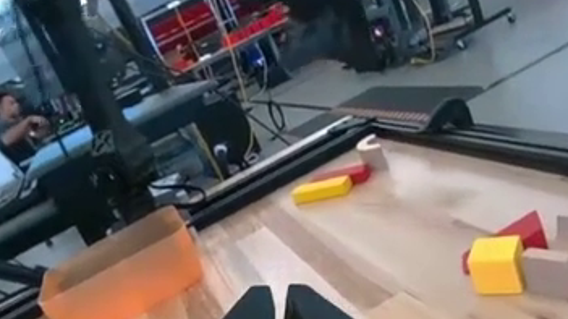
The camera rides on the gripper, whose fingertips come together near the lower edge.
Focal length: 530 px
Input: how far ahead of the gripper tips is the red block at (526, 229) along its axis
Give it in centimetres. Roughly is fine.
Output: roughly 26 centimetres
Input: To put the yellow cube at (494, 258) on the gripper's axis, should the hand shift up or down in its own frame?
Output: down
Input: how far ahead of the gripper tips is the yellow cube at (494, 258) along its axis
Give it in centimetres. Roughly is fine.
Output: roughly 23 centimetres
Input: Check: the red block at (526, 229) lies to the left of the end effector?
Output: no
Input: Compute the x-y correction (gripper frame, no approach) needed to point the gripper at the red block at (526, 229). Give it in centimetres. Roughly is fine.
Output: right: 21 centimetres; down: 8 centimetres
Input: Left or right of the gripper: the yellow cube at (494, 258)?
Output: right
